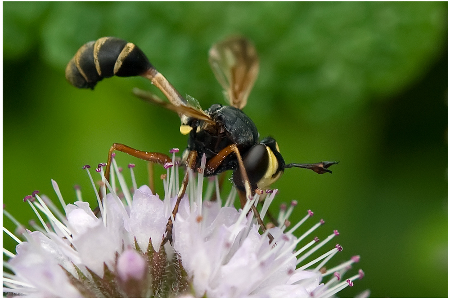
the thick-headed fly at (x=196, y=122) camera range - 35 millimeters
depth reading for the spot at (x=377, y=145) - 48 millimeters
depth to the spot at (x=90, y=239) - 31 millimeters
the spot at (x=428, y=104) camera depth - 47 millimeters
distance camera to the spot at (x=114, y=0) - 46 millimeters
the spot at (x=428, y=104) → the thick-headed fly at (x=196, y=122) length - 17 millimeters
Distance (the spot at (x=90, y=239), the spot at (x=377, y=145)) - 22 millimeters
